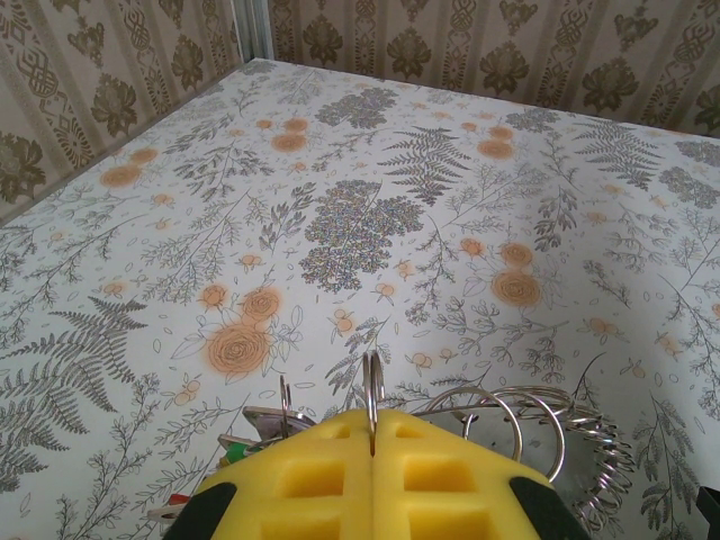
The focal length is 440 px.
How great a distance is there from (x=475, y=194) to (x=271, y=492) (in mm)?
415

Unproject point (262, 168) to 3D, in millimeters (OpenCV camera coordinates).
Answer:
(-109, -110, 471)

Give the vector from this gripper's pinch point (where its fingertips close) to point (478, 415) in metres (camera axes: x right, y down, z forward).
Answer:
(0.069, 0.055, 0.175)

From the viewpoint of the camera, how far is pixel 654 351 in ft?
1.03

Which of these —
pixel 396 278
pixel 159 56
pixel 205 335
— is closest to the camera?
pixel 205 335

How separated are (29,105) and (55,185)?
8.0 cm

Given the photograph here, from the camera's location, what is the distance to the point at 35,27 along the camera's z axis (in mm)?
416

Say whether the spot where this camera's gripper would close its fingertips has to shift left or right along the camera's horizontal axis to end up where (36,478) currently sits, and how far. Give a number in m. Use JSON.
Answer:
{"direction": "left", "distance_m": 0.187}

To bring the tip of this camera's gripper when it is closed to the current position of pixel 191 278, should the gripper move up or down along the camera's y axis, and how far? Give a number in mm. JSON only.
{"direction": "up", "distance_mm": 28}

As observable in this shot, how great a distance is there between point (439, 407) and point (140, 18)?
0.56m

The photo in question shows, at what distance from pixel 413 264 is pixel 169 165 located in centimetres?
29.2

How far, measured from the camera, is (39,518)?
233 mm

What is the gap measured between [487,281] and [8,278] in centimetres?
39.1

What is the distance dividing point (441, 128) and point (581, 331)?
0.31 m

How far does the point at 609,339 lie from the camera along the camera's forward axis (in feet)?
1.05

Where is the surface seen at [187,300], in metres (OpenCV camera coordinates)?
(-0.137, 0.023, 0.339)

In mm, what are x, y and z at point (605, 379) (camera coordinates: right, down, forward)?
(165, 75, 297)

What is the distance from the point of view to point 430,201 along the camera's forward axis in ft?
1.42

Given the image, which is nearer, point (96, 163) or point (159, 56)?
point (96, 163)

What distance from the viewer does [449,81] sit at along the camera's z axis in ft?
2.17

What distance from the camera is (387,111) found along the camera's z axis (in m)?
0.57

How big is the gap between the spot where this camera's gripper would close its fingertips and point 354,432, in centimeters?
1.5

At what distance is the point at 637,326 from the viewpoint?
0.33 metres

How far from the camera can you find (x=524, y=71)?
612 millimetres

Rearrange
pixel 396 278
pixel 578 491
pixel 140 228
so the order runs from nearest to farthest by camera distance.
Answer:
1. pixel 578 491
2. pixel 396 278
3. pixel 140 228

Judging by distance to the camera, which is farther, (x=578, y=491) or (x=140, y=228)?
(x=140, y=228)
